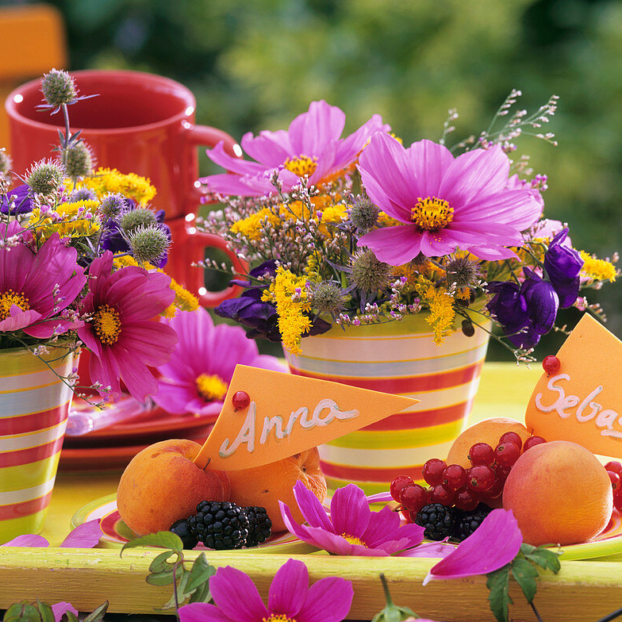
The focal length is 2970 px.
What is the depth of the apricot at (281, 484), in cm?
125.6
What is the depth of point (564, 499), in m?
1.21
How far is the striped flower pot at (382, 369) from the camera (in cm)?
130.0
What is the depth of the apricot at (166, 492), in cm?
123.6
